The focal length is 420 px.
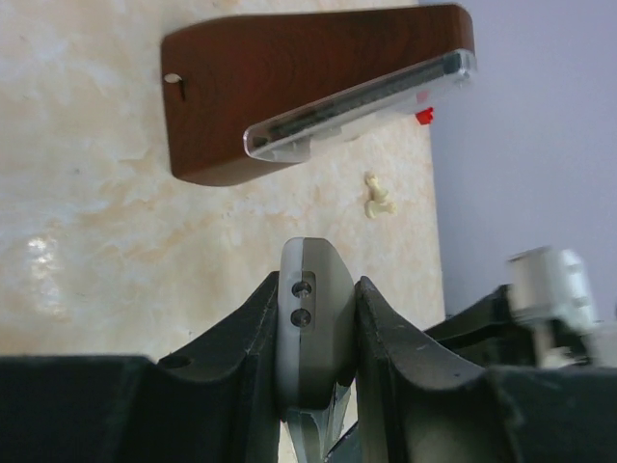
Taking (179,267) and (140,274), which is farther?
(179,267)

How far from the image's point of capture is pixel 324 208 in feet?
1.540

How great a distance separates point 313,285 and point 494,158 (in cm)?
78.4

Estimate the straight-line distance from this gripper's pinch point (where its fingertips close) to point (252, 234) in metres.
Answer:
0.223

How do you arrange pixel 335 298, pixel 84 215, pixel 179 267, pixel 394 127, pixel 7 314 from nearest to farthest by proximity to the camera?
pixel 335 298 → pixel 7 314 → pixel 84 215 → pixel 179 267 → pixel 394 127

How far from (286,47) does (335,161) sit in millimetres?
253

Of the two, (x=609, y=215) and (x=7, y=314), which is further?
(x=609, y=215)

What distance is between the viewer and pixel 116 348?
0.258 metres

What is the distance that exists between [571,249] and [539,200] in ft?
0.341

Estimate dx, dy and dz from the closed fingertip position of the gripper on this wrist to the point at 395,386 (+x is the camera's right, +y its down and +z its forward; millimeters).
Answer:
(9, 2, -91)

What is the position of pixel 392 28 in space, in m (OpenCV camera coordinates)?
(0.045, -0.108, 0.220)

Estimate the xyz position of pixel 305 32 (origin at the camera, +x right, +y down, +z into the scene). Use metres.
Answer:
(-0.002, -0.116, 0.241)

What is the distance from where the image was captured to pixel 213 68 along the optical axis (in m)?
0.273

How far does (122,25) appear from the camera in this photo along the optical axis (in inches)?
10.77

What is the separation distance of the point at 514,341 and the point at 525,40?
2.270 feet

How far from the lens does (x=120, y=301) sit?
26.2 centimetres

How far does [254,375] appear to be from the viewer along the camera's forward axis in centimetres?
7.6

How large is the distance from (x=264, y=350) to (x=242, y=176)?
24.1 centimetres

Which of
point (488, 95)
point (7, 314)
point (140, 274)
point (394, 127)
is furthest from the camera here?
point (488, 95)

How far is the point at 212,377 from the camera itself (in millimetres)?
60

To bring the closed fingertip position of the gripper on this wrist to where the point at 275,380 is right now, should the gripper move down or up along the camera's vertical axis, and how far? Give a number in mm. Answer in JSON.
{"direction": "down", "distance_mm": 17}

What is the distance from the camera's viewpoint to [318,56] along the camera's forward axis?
0.239m

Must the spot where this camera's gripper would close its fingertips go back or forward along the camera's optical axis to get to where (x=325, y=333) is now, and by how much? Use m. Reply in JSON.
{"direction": "back", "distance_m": 0.045}

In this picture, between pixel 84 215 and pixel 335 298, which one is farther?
pixel 84 215

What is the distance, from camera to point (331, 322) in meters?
0.106

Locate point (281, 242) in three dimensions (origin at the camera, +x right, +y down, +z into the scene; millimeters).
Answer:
(-26, 11, 400)

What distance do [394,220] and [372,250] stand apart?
0.091 m
